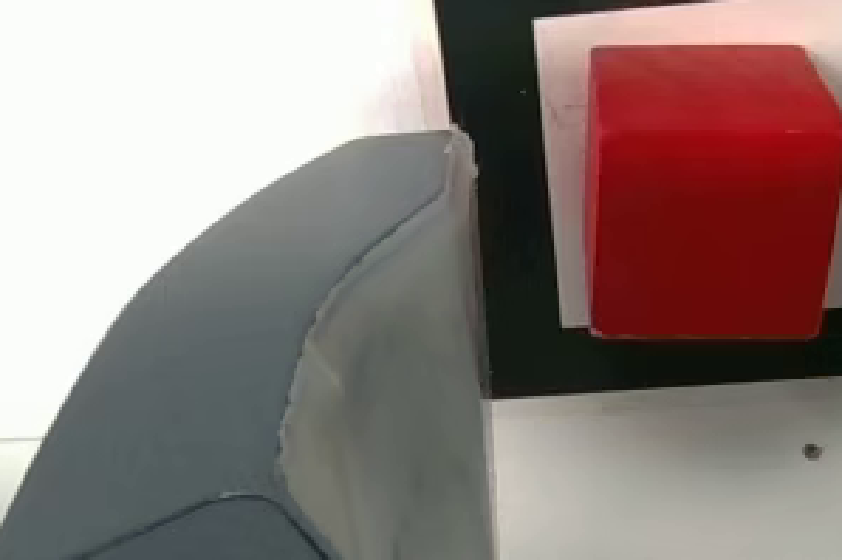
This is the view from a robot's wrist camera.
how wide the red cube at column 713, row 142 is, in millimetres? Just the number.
40

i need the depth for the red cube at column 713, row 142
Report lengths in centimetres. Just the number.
17.5

